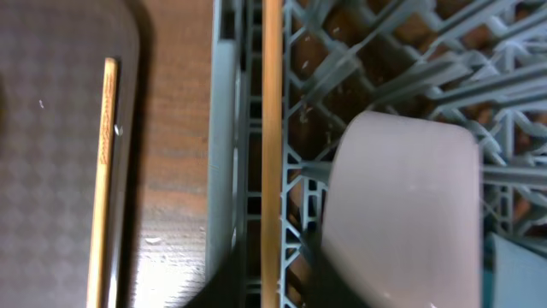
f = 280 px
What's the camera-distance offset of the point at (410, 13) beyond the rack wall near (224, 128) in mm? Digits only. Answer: 88
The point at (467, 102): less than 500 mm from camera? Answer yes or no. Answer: yes
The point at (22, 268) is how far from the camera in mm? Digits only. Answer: 191
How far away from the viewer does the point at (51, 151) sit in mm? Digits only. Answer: 194
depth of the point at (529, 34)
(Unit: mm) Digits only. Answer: 206
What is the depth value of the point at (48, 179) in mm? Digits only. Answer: 194
